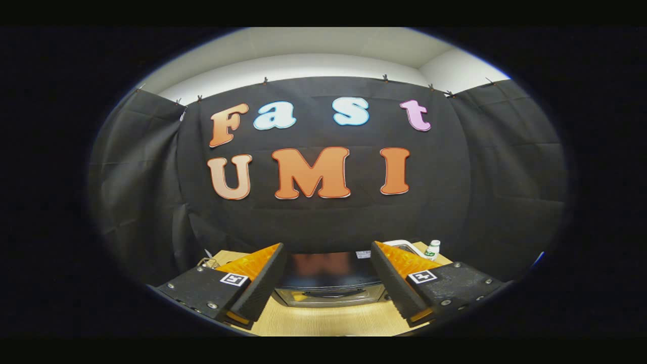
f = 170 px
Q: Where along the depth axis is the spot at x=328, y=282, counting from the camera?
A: About 39.4 centimeters.
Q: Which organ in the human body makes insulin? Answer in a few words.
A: The pancreas
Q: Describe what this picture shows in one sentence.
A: A fisheye view shows a gripper with two orange-sided fingers over a wooden table, facing a black cloth backdrop with colorful letters on it.
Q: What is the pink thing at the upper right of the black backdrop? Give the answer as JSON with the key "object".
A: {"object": "letter t"}
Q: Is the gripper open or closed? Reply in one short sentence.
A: The gripper is open.
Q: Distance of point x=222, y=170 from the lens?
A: Estimated at 75.7 centimeters.
